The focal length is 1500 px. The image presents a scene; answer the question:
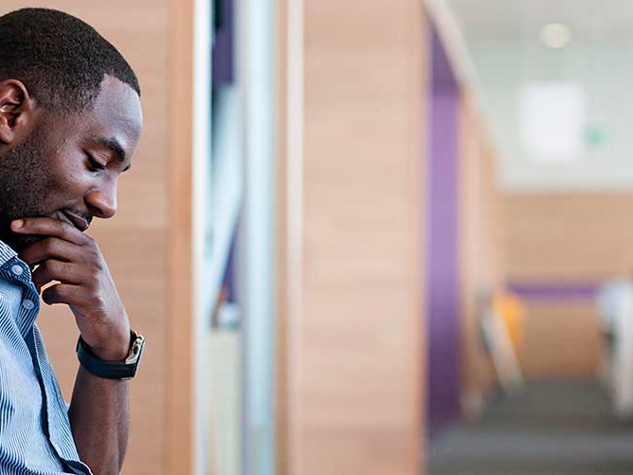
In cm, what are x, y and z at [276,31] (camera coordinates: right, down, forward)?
(-11, -55, 401)

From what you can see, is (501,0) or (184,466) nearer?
(184,466)

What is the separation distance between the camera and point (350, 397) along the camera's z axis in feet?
17.5

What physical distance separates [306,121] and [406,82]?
15.7 inches

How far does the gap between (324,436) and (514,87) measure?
404 inches

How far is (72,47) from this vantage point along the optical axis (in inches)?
56.1

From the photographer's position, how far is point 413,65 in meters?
5.48

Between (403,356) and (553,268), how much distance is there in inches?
382

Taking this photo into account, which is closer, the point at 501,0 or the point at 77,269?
the point at 77,269

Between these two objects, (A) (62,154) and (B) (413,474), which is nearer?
(A) (62,154)

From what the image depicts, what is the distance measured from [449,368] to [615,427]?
3.97 feet

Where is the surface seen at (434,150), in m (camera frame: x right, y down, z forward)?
(0.76, -0.56, 9.74)

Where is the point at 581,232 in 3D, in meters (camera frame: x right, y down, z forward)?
(2.57, -0.05, 14.79)

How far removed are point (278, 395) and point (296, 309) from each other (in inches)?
11.3

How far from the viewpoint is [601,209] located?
1470 cm

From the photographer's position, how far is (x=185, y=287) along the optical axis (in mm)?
2347

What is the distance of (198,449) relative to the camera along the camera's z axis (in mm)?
2444

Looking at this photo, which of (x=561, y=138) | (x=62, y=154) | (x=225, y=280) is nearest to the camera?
(x=62, y=154)

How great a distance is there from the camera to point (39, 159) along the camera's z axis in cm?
139

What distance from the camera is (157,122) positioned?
228 cm

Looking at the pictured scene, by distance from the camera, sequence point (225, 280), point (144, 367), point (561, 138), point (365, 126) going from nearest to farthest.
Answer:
point (144, 367) → point (225, 280) → point (365, 126) → point (561, 138)

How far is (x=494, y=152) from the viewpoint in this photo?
1480 cm

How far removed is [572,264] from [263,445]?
36.3 feet
